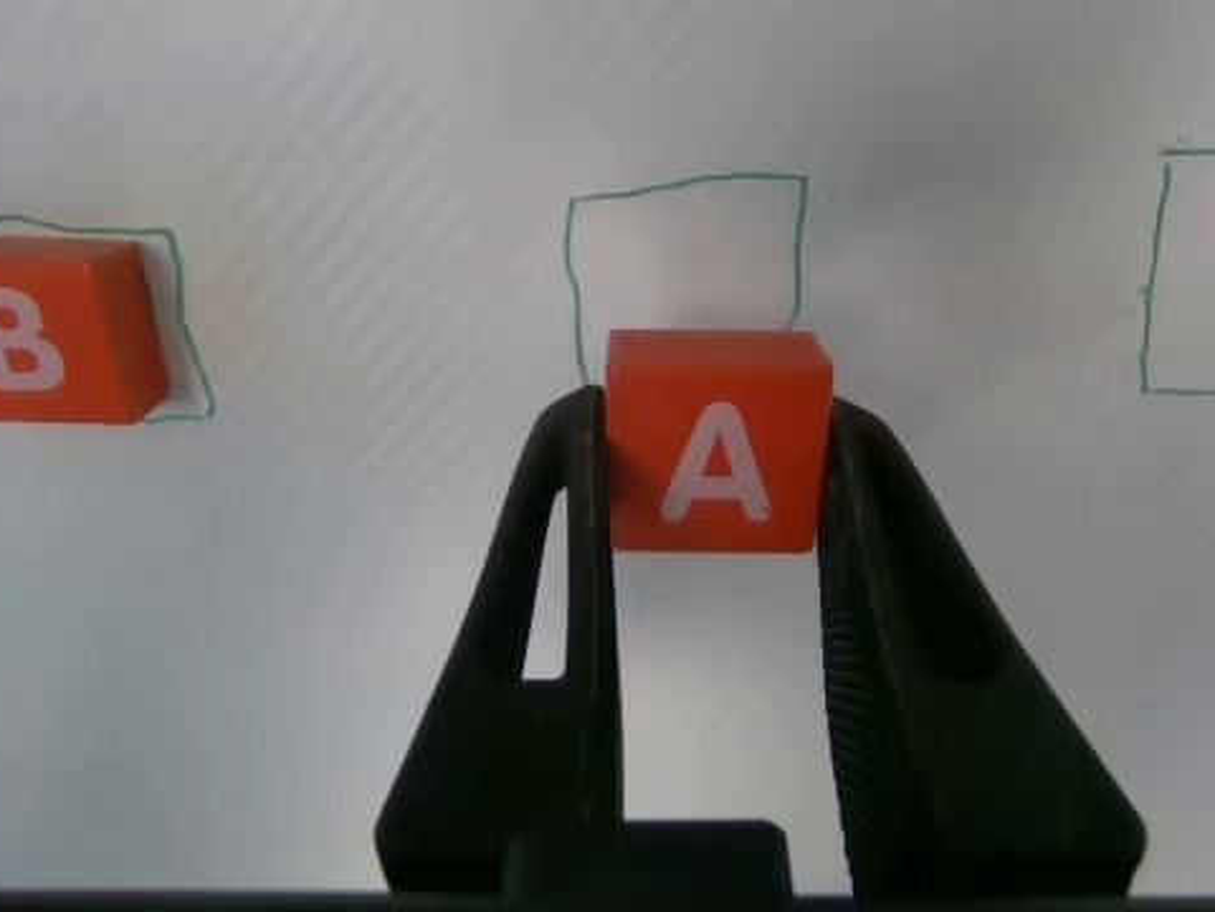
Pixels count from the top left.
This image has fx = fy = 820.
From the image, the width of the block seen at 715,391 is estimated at 2.9 centimeters.
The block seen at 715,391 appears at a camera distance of 10.8 centimeters.
